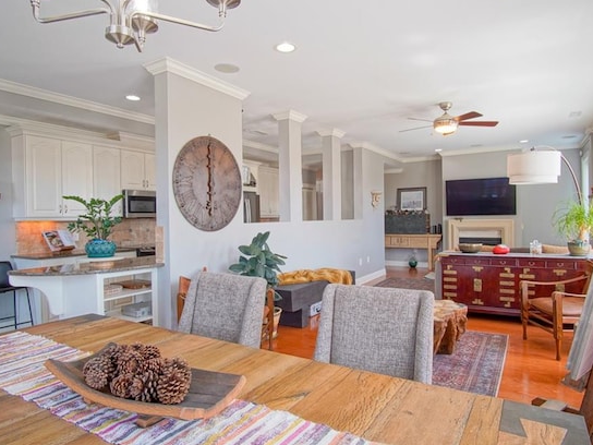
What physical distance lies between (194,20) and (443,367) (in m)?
3.18

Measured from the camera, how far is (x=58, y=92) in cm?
386

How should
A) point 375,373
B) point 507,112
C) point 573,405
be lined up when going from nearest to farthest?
1. point 375,373
2. point 573,405
3. point 507,112

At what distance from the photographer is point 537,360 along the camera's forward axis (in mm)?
3162

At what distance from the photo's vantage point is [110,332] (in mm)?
1626

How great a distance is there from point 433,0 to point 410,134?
4.09m

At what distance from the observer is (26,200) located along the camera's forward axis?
449cm

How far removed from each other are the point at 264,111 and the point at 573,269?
3.91 m

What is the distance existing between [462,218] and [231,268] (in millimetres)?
6294

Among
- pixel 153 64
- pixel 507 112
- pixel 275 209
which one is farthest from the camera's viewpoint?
pixel 275 209

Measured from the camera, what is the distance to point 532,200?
8.23m

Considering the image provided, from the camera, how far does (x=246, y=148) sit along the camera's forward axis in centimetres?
679

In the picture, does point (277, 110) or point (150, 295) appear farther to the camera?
point (277, 110)

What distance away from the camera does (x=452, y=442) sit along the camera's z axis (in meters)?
0.79

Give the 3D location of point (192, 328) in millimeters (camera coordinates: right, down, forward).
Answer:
(-483, 493, 1787)

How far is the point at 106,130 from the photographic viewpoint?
529 centimetres

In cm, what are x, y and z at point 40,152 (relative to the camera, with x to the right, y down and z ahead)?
(-301, -83, 457)

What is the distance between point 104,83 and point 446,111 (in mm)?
3786

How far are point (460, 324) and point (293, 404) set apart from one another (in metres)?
2.78

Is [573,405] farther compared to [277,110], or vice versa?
[277,110]

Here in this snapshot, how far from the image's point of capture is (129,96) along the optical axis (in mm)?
4028

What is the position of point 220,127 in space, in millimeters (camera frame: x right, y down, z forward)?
(-751, -947, 3821)
